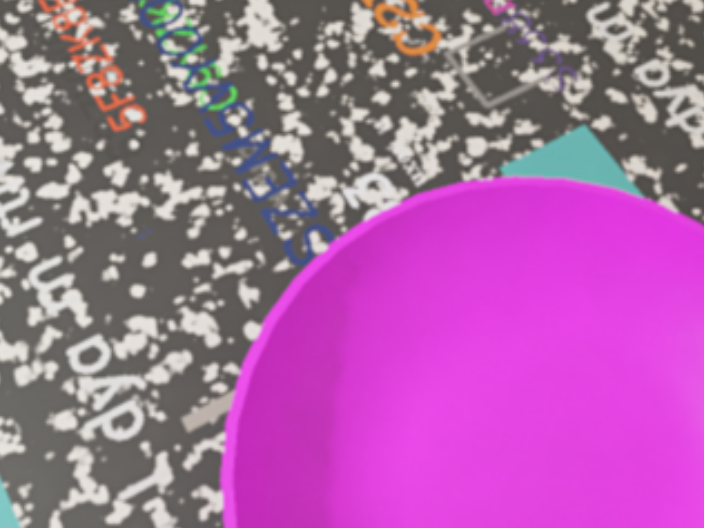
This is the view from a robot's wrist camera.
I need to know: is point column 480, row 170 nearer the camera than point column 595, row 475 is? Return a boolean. false
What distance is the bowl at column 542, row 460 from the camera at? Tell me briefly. 21.7 centimetres from the camera.
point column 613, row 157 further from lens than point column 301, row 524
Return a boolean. true
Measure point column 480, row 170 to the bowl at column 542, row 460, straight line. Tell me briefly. ~11.2 centimetres
